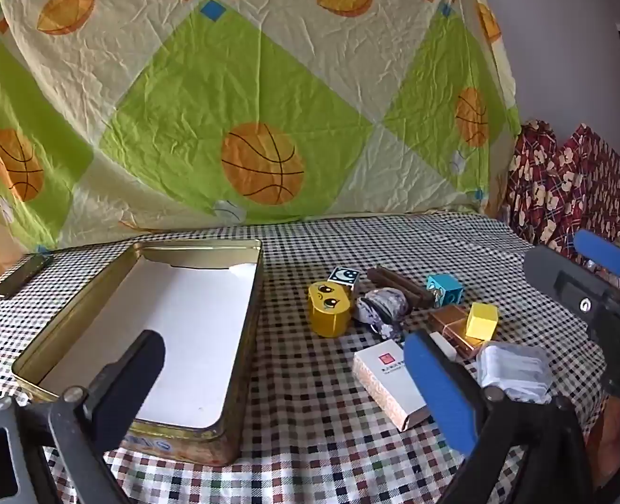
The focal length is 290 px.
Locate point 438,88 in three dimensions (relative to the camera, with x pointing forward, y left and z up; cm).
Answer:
(55.0, -30.9, 37.6)

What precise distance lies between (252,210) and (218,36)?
34.2 centimetres

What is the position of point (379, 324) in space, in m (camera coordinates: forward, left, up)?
(0.263, -0.066, -0.069)

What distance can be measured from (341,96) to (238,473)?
0.577 metres

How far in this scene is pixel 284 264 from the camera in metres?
0.430

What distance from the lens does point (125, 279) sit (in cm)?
33.4

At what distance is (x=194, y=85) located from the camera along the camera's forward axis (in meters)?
0.404

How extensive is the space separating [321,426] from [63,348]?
25.6 centimetres

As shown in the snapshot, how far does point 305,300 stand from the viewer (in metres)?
0.344

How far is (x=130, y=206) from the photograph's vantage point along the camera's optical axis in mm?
469

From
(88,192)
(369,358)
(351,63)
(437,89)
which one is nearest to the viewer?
(369,358)

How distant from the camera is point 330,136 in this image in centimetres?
52.2

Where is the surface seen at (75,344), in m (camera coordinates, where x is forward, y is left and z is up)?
(0.214, 0.241, -0.099)

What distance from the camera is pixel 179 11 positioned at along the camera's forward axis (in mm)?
334

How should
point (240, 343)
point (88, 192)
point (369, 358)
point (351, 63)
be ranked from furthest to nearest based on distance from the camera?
1. point (351, 63)
2. point (88, 192)
3. point (369, 358)
4. point (240, 343)

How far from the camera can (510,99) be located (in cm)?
61.2

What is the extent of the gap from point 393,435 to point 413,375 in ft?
0.386

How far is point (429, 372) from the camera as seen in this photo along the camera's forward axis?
89 millimetres

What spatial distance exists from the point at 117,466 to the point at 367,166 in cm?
60.8

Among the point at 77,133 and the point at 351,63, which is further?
the point at 351,63

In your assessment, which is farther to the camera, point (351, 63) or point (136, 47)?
point (351, 63)

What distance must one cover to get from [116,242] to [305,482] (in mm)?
541

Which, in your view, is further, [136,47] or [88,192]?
[88,192]
